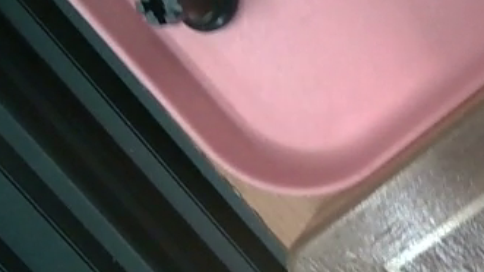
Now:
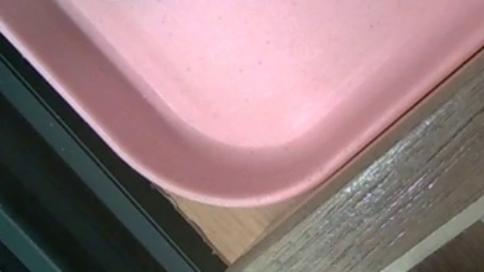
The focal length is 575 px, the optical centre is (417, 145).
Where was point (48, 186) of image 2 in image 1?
[121, 180]
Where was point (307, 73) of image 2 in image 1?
[356, 94]
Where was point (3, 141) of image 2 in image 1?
[85, 142]
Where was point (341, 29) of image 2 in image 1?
[384, 62]
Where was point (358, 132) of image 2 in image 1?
[398, 139]
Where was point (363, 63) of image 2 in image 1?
[399, 87]
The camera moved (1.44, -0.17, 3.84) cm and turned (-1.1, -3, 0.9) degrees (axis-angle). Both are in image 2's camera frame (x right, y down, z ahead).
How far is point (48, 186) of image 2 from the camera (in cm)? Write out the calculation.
Same point in image 1: (121, 180)
Lens distortion: small
Corrected for the turn = (121, 180) rotated by (1.1, 3, -0.9) degrees = (159, 172)
Shift in x = 159 − 48 = 111 px
Pixels from centre = 159 − 417 = -258 px
Depth = (focal length × move right − pixels from centre × move ahead) ÷ shift = (575 × 1.44 − (-258) × 3.84) ÷ 111 = (828 − (-990.72)) ÷ 111 = 1818.72 ÷ 111 = 16.4 cm
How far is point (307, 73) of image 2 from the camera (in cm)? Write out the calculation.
Same point in image 1: (356, 94)
Lens distortion: small
Corrected for the turn = (356, 94) rotated by (1.1, 3, -0.9) degrees = (385, 84)
Shift in x = 385 − 307 = 78 px
Pixels from centre = 385 − 417 = -32 px
Depth = (focal length × move right − pixels from centre × move ahead) ÷ shift = (575 × 1.44 − (-32) × 3.84) ÷ 78 = (828 − (-122.88)) ÷ 78 = 950.88 ÷ 78 = 12.2 cm
